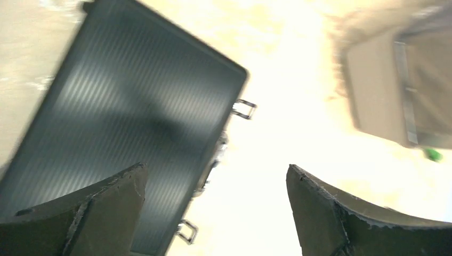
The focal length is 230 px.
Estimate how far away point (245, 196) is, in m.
0.424
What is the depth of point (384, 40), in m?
0.370
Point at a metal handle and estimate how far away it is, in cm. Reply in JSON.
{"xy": [188, 239], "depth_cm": 38.6}
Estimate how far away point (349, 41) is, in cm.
46.8
